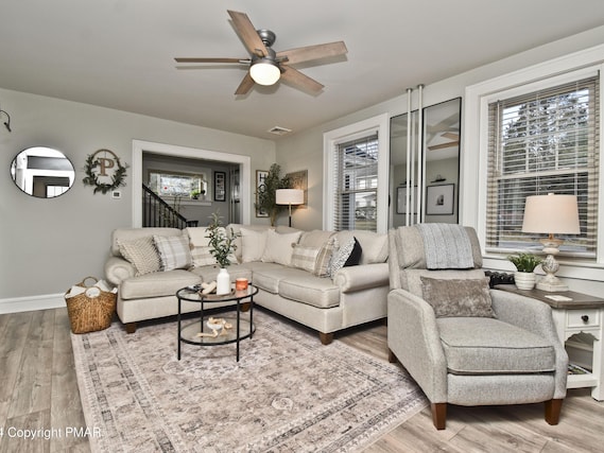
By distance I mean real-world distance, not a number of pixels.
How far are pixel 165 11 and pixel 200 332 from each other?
2.48 meters

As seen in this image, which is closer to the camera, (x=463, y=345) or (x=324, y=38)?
(x=463, y=345)

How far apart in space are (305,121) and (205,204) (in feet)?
13.3

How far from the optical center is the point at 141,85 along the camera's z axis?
335 cm

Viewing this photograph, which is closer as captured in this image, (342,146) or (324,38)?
(324,38)

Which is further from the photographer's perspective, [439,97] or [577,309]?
[439,97]

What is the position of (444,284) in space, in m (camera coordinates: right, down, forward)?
(0.95, 0.39, 2.06)

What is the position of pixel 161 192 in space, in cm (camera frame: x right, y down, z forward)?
(-325, -79, 721)

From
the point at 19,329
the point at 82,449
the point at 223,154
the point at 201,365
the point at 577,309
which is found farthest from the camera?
the point at 223,154

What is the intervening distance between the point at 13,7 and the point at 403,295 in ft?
10.8

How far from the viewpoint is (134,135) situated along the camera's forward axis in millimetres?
4286

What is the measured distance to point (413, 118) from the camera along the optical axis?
11.3ft

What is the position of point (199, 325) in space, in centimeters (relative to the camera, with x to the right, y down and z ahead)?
(-98, 94, 294)

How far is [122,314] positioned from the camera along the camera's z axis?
2882mm

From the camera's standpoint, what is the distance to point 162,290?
3.02 meters

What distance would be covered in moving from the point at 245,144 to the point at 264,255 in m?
2.13

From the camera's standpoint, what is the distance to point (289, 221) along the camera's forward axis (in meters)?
5.31

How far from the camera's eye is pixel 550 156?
2536 mm

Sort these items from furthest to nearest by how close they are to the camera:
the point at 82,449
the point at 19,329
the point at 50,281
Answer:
the point at 50,281 > the point at 19,329 > the point at 82,449

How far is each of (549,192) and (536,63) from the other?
1.08 metres

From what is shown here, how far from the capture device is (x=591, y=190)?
2320 mm

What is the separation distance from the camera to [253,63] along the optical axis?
235 cm

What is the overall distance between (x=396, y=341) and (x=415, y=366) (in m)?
0.33
